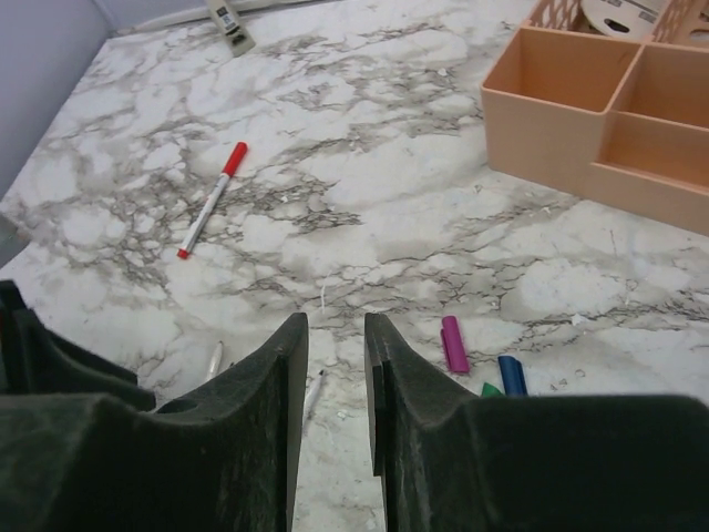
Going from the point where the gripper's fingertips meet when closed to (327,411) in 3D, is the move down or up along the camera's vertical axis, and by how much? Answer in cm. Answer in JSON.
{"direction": "down", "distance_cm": 8.8}

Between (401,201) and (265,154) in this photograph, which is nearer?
(401,201)

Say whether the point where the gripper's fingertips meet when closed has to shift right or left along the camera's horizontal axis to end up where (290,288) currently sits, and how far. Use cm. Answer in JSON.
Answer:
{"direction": "left", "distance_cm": 5.0}

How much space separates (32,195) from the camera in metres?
0.579

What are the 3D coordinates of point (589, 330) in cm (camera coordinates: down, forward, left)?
(4.2, 28.9, -15.6)

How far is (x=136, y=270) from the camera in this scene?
0.452 m

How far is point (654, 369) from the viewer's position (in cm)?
26.8

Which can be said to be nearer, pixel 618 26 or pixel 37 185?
pixel 618 26

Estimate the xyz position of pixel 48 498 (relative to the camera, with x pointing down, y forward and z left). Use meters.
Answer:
(0.016, 0.030, 0.022)

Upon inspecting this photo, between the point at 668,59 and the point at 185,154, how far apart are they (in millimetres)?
465

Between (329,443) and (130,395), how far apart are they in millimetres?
146

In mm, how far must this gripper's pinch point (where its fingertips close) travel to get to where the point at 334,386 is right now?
194

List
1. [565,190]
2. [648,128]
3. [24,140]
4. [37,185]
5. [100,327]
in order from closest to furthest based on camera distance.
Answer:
[648,128] < [565,190] < [100,327] < [37,185] < [24,140]

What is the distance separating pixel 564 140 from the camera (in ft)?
0.961

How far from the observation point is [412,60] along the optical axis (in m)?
0.460

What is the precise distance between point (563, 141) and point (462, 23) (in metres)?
0.245

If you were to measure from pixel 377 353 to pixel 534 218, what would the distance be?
0.901ft

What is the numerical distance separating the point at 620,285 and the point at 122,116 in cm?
62.6

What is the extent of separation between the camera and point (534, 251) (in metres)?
0.326

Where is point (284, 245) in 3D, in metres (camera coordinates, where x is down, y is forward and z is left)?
(-0.021, 0.405, 0.067)

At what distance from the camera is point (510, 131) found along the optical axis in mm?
316

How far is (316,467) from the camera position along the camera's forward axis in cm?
30.7

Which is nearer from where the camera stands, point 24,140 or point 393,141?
point 393,141

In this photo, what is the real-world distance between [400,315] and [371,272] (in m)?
0.046

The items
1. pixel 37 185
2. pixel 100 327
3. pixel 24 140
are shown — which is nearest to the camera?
pixel 100 327

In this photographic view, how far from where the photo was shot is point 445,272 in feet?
1.119

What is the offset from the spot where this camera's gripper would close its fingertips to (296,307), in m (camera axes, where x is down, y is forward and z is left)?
(0.015, 0.221, 0.044)
